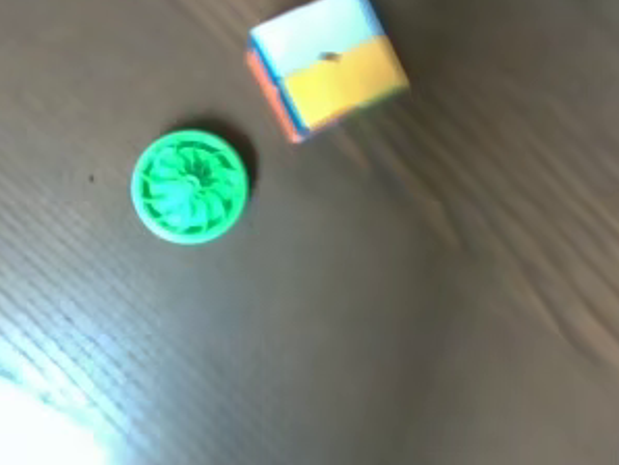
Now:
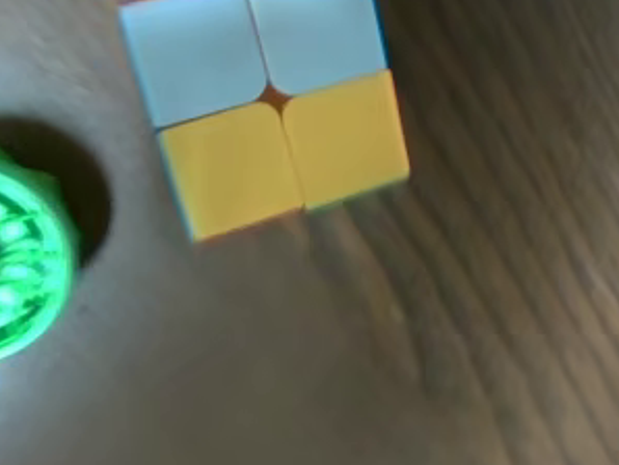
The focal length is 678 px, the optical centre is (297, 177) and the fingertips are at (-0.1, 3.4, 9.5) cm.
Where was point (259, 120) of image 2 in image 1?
[324, 66]
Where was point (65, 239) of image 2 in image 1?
[240, 162]
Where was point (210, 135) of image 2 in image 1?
[303, 77]
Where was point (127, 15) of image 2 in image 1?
[256, 31]
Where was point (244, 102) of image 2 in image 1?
[315, 61]
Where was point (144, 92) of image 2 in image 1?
[269, 64]
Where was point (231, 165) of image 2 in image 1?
[314, 90]
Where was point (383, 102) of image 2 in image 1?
[382, 48]
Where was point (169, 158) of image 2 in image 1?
[287, 91]
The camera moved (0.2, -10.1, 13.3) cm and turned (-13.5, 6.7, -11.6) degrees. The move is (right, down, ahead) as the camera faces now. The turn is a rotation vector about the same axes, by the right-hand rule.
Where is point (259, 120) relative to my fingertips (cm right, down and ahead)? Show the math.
In image 1: (324, 66)
Lens distortion: small
Corrected for the turn = (324, 66) rotated by (13.5, -6.7, 11.6) degrees = (284, -107)
Disparity in y = -107 - 120 = -227 px
Pixels from centre = -107 - 177 = -284 px
Depth = (focal length * move down - pixels from centre * move ahead) / disparity = (678 * (-10.1) - (-284) * 13.3) / (-227) = (-6847.8 - (-3777.2)) / (-227) = -3070.6 / (-227) = 13.5 cm
Right of the camera = (x - centre x) * depth / focal length = (259 - 297) * 13.5 / 678 = -0.8 cm
Down from the camera = (y - centre y) * depth / focal length = (120 - 177) * 13.5 / 678 = -1.1 cm
Offset = (right, down, depth) - fingertips = (-0.8, -1.1, 13.5) - (-0.1, 3.4, 9.5) = (-0.7, -4.5, 4.0) cm
Between the fingers? no
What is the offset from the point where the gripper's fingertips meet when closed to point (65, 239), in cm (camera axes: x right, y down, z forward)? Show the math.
In image 1: (240, 162)
Lens distortion: small
Corrected for the turn = (240, 162) rotated by (13.5, -6.7, 11.6) degrees = (177, -23)
Disparity in y = -23 - 239 = -262 px
Pixels from centre = -23 - 177 = -200 px
Depth = (focal length * move down - pixels from centre * move ahead) / disparity = (678 * (-10.1) - (-200) * 13.3) / (-262) = (-6847.8 - (-2660)) / (-262) = -4187.8 / (-262) = 16.0 cm
Right of the camera = (x - centre x) * depth / focal length = (65 - 297) * 16.0 / 678 = -5.5 cm
Down from the camera = (y - centre y) * depth / focal length = (239 - 177) * 16.0 / 678 = 1.5 cm
Offset = (right, down, depth) - fingertips = (-5.5, 1.5, 16.0) - (-0.1, 3.4, 9.5) = (-5.4, -1.9, 6.5) cm
Between the fingers? no
